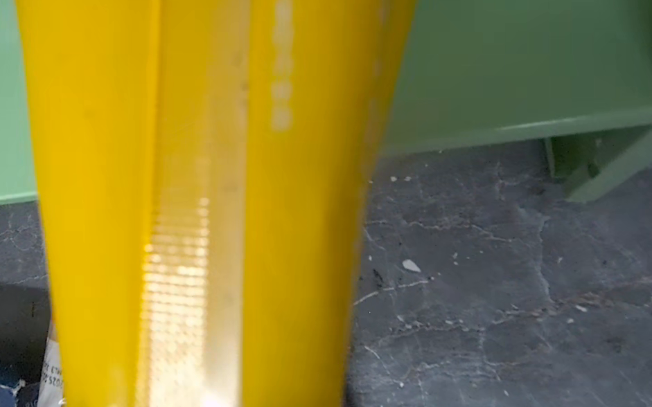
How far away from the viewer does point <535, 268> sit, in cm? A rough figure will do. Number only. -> 27
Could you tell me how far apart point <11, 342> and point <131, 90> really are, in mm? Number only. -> 372
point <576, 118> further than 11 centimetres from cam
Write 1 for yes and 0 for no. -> 1
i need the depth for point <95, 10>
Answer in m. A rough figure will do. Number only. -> 0.05
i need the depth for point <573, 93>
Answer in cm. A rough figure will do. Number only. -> 15
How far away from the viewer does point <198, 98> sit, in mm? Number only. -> 49
